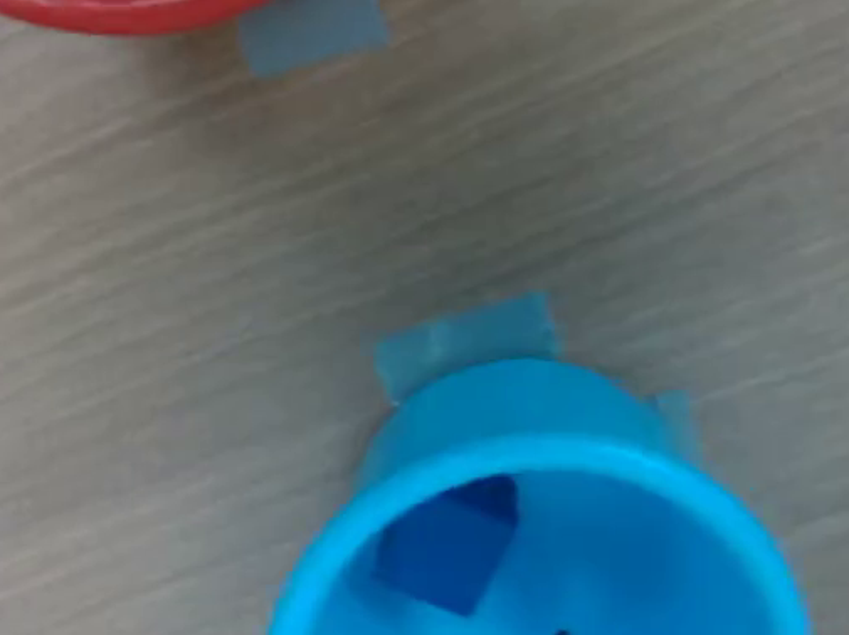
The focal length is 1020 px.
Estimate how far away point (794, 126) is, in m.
0.234
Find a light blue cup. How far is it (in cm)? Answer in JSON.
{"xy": [639, 610], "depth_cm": 25.6}
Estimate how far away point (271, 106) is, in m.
0.230
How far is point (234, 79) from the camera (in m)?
0.228
